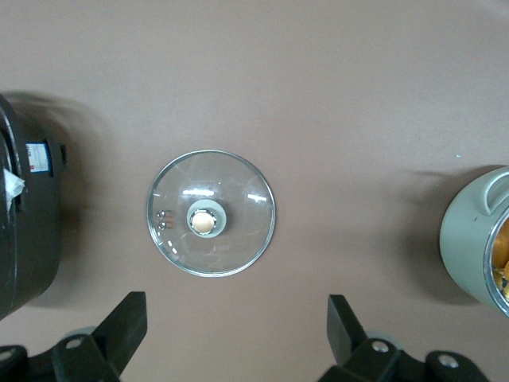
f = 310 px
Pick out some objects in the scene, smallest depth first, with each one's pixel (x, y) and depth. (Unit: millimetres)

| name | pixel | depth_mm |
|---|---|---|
| light green pot | [472, 223] | 463 |
| black trash bin | [30, 228] | 469 |
| glass pot lid | [211, 213] | 523 |

